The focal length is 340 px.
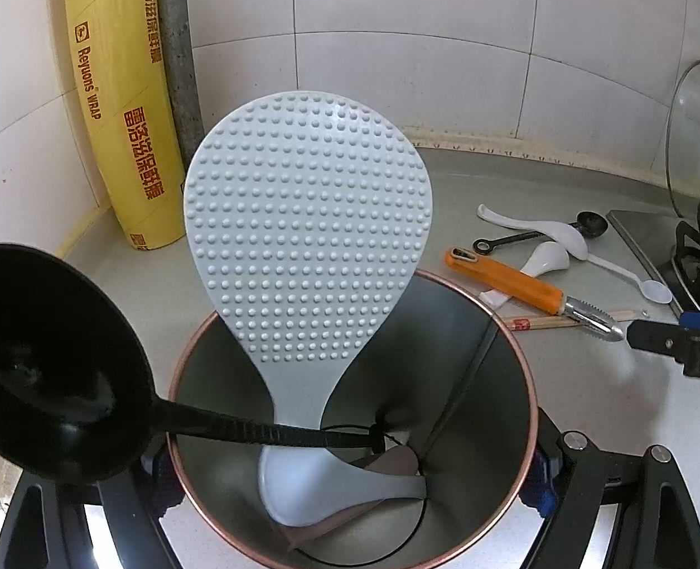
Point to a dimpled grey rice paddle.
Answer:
(305, 228)

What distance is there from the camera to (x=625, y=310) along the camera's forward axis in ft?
1.212

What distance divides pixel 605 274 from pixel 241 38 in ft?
2.103

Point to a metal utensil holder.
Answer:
(495, 396)

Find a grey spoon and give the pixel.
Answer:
(305,491)

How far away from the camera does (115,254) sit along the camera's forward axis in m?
0.417

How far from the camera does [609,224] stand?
1.690 feet

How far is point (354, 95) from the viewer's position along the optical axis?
1.542 feet

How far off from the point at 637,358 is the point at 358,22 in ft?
1.870

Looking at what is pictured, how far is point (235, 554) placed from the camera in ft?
0.607

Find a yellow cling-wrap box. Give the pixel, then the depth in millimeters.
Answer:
(116, 77), 256 millimeters

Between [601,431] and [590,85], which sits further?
[590,85]

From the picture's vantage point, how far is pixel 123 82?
10.50 inches

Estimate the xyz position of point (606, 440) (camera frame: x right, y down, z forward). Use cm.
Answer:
(24.8, 15.0, 24.7)

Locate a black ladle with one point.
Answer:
(32, 368)

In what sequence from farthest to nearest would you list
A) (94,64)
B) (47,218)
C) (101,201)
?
(101,201), (47,218), (94,64)

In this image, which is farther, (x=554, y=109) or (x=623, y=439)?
(x=554, y=109)

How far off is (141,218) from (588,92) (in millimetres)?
694

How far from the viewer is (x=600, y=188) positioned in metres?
0.528

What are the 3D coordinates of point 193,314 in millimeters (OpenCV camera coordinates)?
(-167, 33, 351)

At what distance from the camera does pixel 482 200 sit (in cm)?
54.0

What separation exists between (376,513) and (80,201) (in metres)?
0.580
